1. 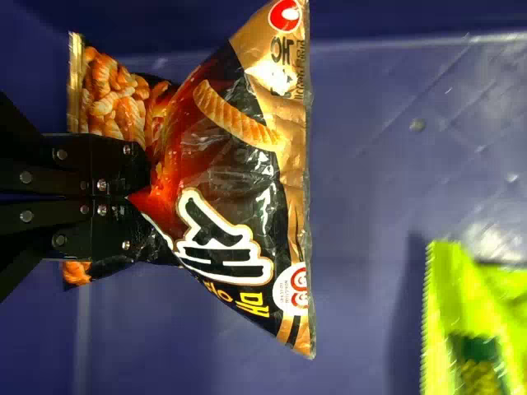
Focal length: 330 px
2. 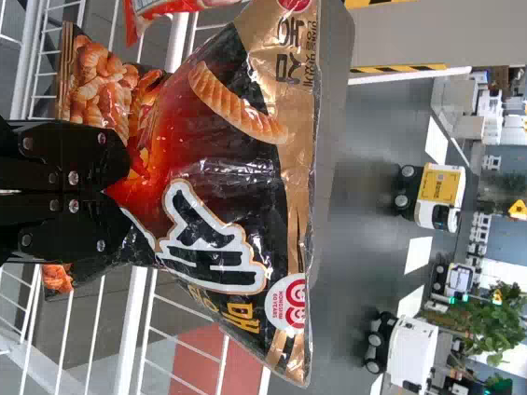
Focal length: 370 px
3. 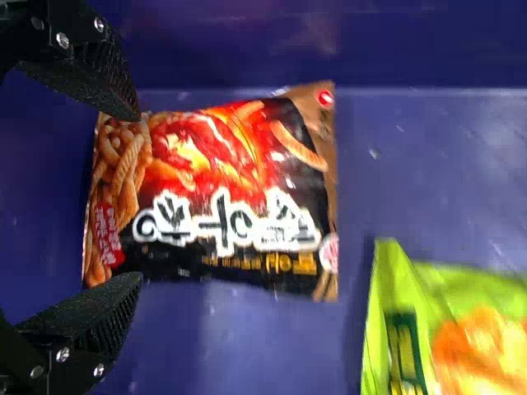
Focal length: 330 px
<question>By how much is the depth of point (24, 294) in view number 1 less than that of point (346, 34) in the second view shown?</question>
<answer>82.1 centimetres</answer>
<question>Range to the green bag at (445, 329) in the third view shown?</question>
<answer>19.7 centimetres</answer>
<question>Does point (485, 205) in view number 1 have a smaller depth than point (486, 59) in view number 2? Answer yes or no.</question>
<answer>yes</answer>
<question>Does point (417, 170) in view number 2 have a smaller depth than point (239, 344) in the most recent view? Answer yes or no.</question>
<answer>no</answer>
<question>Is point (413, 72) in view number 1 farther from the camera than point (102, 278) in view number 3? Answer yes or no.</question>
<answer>no</answer>
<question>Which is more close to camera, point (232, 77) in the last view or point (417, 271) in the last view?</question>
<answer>point (417, 271) in the last view</answer>
